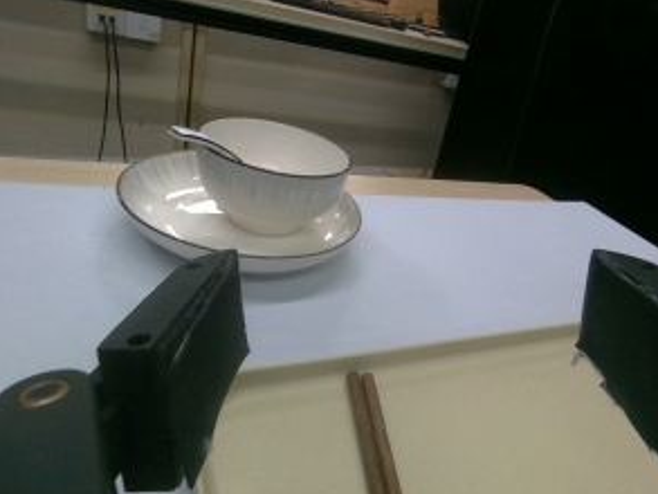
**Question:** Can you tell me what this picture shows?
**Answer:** A robot's dark gripper is held over a table with a cream tray holding two brown sticks that look like chopsticks, and behind it a white bowl with a spoon sits on a plate.

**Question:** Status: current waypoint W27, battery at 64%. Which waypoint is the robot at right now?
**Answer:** Waypoint W27.

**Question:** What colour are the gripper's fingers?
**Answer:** The gripper's fingers are black.

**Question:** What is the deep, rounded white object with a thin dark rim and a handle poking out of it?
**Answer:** It is a bowl with a spoon resting in it.

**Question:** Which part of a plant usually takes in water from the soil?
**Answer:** The roots.

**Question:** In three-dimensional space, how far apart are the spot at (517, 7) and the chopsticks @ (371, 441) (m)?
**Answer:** about 1.41 m

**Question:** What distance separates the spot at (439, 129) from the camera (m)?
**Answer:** about 1.99 m

